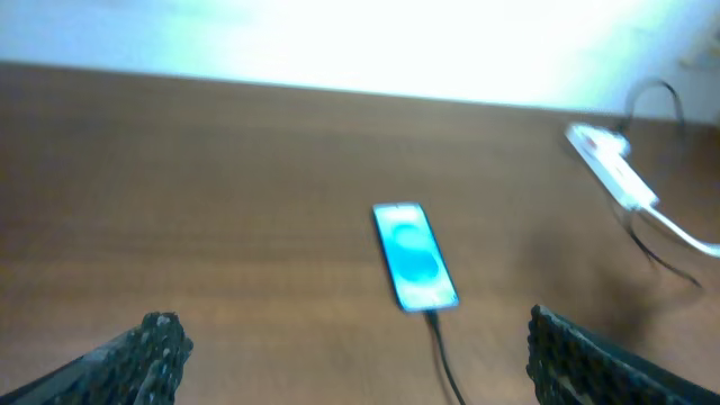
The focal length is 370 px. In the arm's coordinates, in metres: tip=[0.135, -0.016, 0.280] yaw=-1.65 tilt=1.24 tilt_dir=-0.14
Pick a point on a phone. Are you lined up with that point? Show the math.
Phone: pixel (423, 286)
Going straight down, the gripper lands: below the picture
Offset right in the picture ≈ 0.126 m
Offset up in the picture ≈ 0.199 m
Picture right, in the arm's axes = (cos(yaw), sin(yaw)) = (cos(-1.65), sin(-1.65)) = (-0.079, -0.997)
Picture up, in the arm's axes = (-sin(yaw), cos(yaw)) = (0.997, -0.079)
Move = offset right * picture right + offset up * picture up = 0.126 * (-0.079, -0.997) + 0.199 * (0.997, -0.079) = (0.188, -0.141) m
New position = tip + move = (0.135, -0.016) + (0.188, -0.141) = (0.323, -0.157) m
Distance to move = sqrt(0.188^2 + (-0.141)^2) = 0.235 m
Lined up (within 0.02 m)? 0.235 >= 0.02, so no
